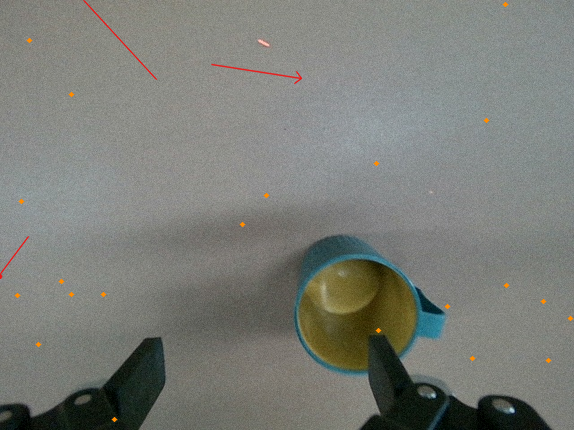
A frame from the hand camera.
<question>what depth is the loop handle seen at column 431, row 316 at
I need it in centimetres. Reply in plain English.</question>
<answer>Somewhere near 23.0 cm.</answer>
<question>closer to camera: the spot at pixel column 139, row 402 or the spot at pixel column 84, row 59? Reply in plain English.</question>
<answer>That would be the spot at pixel column 139, row 402.</answer>
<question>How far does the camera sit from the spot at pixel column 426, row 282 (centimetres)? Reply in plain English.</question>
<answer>About 31.0 cm.</answer>
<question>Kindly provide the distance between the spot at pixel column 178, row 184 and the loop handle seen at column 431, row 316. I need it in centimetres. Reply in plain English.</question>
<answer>I'd say 23.0 cm.</answer>
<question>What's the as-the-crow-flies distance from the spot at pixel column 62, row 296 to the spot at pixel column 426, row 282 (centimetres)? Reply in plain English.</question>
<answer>Straight line: 34.0 cm.</answer>
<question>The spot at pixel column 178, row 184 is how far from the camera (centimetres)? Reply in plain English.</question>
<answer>The depth is 30.9 cm.</answer>
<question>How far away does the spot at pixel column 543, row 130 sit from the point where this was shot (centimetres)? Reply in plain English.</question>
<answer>Estimated at 28.9 cm.</answer>
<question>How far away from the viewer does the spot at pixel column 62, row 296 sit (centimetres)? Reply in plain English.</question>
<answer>Somewhere near 32.7 cm.</answer>
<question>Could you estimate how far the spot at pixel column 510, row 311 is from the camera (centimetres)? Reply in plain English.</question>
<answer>Depth: 30.9 cm.</answer>
